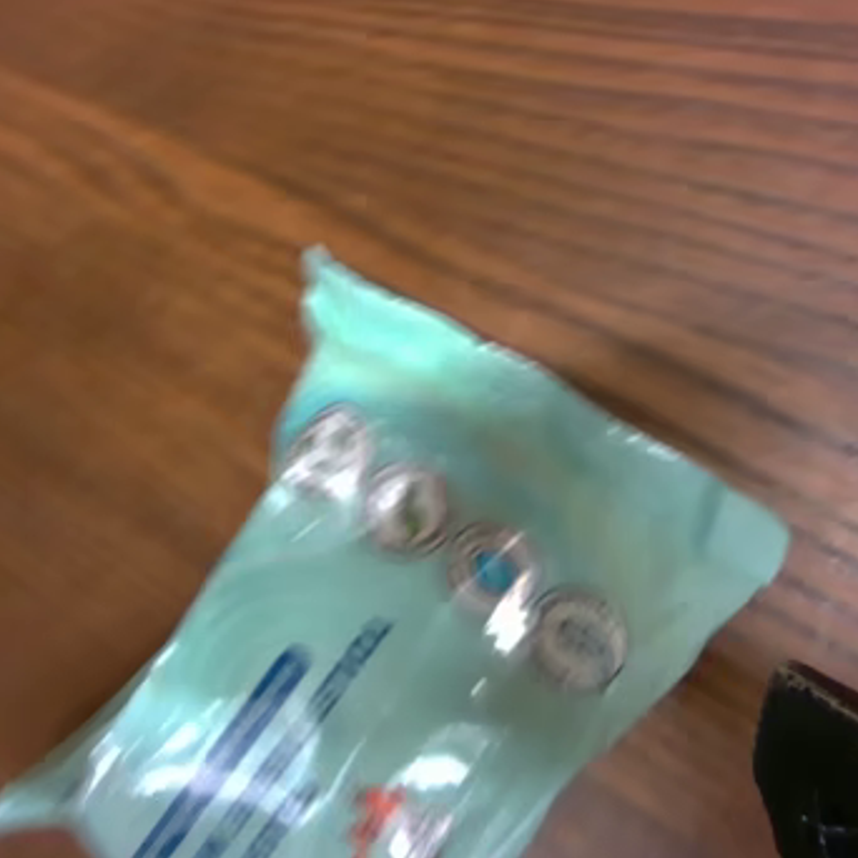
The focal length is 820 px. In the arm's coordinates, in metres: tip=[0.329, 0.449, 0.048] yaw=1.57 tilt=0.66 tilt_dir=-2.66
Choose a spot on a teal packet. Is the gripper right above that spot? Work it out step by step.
Teal packet: pixel (319, 711)
Going straight down, the gripper lands at: (451, 650)
Gap right in the image ≈ -0.021 m
Gap up in the image ≈ -0.011 m
Image right, in the arm's axes = (cos(yaw), sin(yaw)) = (cos(1.57), sin(1.57)) = (0.001, 1.000)
Image up, in the arm's axes = (-sin(yaw), cos(yaw)) = (-1.000, 0.001)
Move = gap right × image right + gap up × image up = -0.021 × (0.001, 1.000) + (-0.011) × (-1.000, 0.001) = (0.011, -0.021) m
New position = tip + move = (0.329, 0.449) + (0.011, -0.021) = (0.340, 0.428) m
Length of the move = √(0.011² + (-0.021)²) = 0.024 m
Lined up (within 0.02 m)? 0.024 ≥ 0.02, so no
